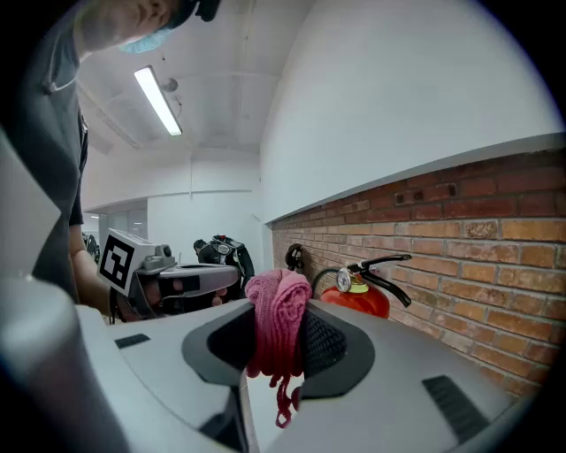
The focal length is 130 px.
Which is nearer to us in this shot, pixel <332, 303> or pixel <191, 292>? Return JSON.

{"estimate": "pixel <191, 292>"}

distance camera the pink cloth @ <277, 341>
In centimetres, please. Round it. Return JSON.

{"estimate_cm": 8}

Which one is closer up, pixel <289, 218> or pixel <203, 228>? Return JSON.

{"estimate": "pixel <289, 218>"}

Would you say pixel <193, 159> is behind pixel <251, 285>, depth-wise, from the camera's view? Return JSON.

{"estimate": true}

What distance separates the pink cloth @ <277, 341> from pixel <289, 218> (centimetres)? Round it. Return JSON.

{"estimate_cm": 156}

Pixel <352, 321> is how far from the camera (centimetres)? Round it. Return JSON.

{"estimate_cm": 6}

